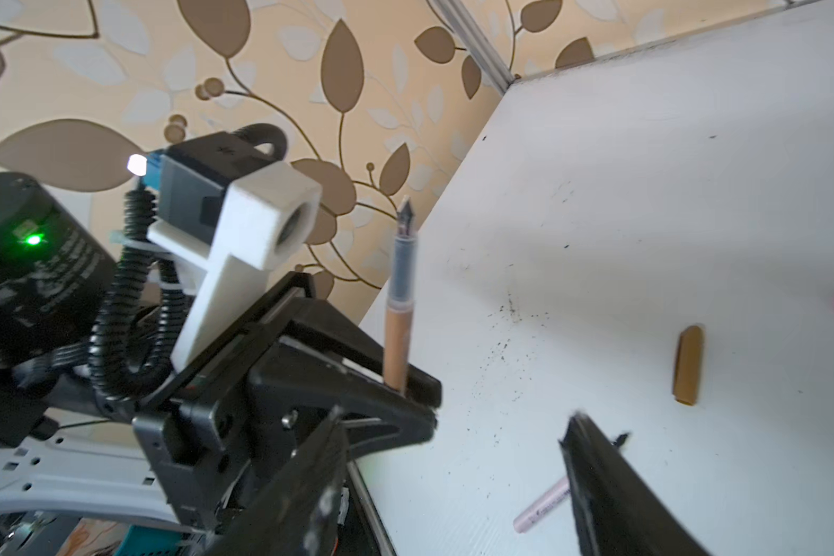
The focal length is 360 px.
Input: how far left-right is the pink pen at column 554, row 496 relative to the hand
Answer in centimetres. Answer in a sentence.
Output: Seen from the wrist camera, the pink pen at column 554, row 496 is offset from the fingertips by 8.4 centimetres to the right.
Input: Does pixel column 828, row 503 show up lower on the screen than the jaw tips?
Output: Yes.
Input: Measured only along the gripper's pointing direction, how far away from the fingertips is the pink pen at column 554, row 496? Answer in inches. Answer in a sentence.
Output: Ignoring sideways offset, the pink pen at column 554, row 496 is ahead of the fingertips along the approach axis by 4.3 inches.
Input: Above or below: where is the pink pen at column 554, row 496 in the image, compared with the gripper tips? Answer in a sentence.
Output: The pink pen at column 554, row 496 appears below the gripper tips in the image.
